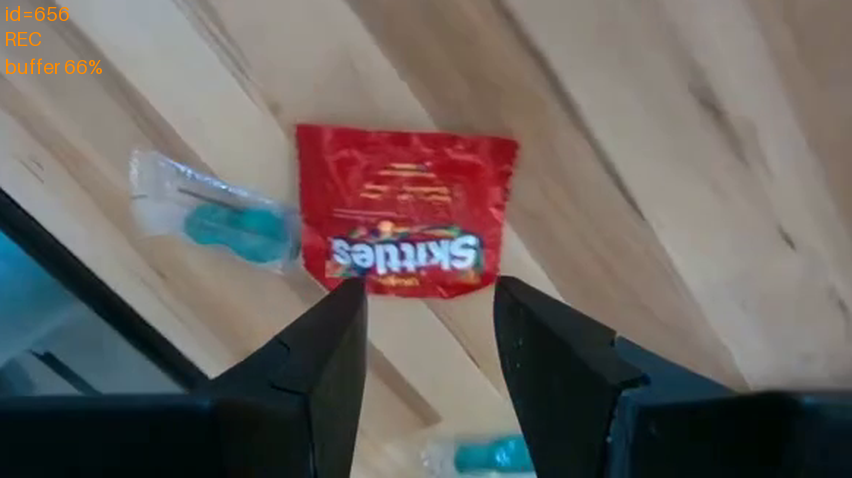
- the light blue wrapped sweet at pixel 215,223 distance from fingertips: 133mm
